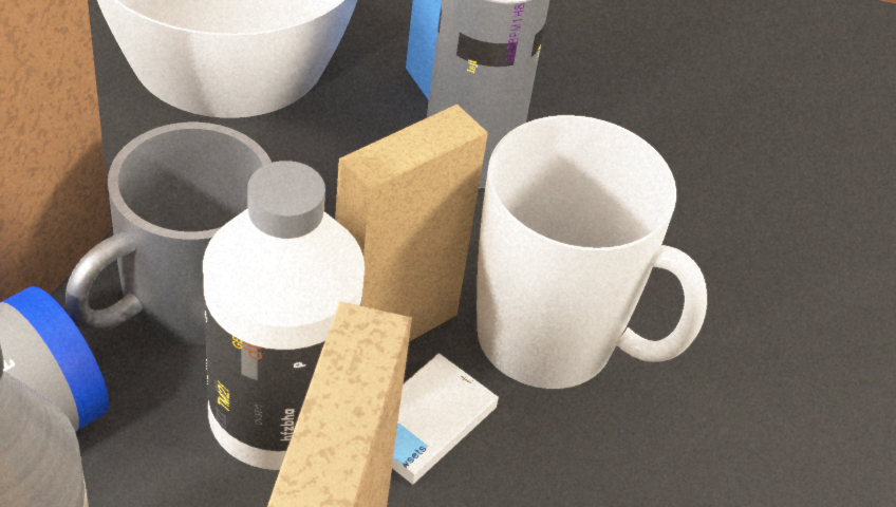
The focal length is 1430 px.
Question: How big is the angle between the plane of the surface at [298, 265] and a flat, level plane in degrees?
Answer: approximately 56°

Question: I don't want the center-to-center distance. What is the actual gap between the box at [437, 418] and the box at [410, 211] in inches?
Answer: approximately 0.7 in

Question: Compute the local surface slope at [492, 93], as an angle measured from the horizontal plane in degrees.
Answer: approximately 90°

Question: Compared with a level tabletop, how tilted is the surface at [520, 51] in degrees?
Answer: approximately 90°

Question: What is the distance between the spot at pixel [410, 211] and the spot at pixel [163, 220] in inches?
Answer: approximately 6.0 in

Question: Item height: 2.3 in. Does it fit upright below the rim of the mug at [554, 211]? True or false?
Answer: true

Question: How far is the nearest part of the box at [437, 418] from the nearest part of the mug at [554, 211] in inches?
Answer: approximately 0.7 in

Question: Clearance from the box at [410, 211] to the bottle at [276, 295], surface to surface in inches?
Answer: approximately 0.3 in

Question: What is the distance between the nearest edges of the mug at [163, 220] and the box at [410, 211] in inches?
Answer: approximately 1.4 in

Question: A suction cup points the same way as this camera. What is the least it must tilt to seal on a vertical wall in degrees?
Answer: approximately 47°

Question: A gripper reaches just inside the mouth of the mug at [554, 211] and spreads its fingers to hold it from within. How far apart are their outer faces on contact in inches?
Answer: approximately 3.2 in

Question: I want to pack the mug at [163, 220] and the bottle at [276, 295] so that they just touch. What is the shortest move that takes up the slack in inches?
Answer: approximately 0.6 in

